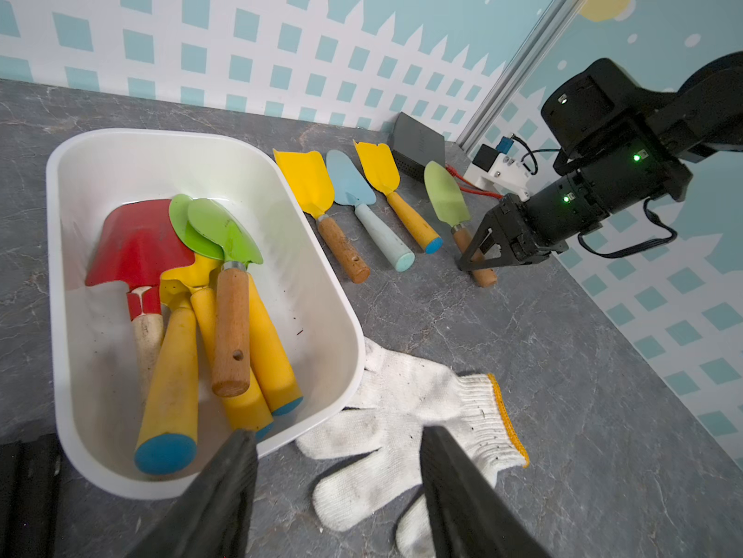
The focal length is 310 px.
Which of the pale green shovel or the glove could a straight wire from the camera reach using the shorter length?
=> the glove
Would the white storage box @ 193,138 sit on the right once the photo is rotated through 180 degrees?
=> yes
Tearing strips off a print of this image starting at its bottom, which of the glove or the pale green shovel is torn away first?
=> the glove
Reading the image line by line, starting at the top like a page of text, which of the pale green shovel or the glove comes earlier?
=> the pale green shovel
